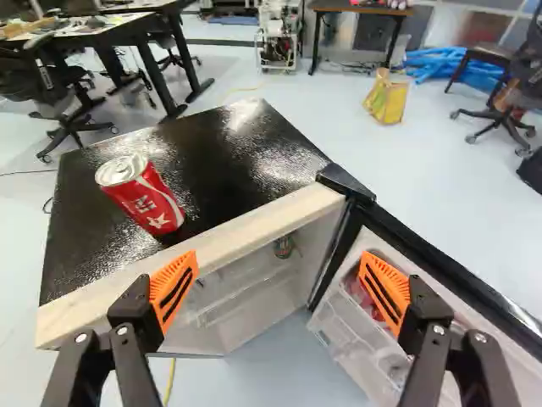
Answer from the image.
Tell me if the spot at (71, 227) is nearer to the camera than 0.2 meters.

no

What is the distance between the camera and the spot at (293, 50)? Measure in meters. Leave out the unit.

2.419

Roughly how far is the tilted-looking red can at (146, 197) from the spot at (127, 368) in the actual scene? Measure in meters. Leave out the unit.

0.217

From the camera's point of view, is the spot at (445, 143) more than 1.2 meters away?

yes

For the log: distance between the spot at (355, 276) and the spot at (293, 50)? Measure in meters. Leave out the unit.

2.914

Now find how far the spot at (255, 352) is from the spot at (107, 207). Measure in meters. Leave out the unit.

0.826

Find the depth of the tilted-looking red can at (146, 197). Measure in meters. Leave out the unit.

0.256

